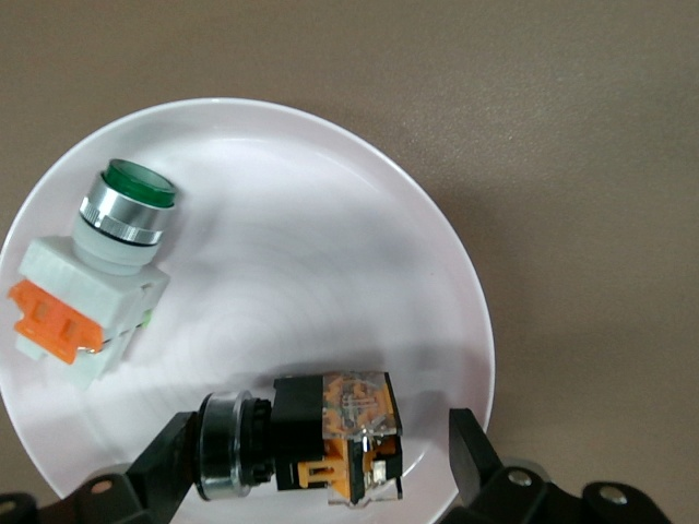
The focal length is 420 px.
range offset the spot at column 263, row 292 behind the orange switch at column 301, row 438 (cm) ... 2.9
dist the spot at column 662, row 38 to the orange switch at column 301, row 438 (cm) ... 17.2
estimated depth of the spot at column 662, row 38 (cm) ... 13.4
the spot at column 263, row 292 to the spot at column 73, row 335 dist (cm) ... 6.5
